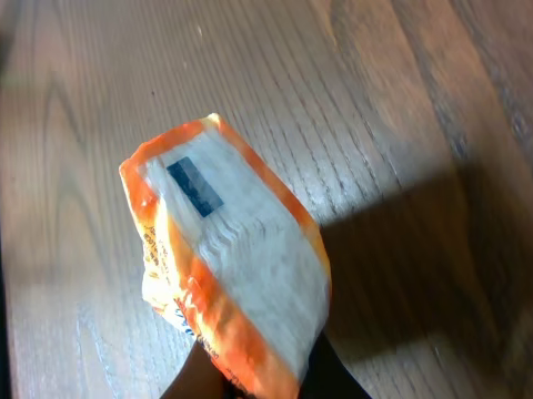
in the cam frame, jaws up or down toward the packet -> Up
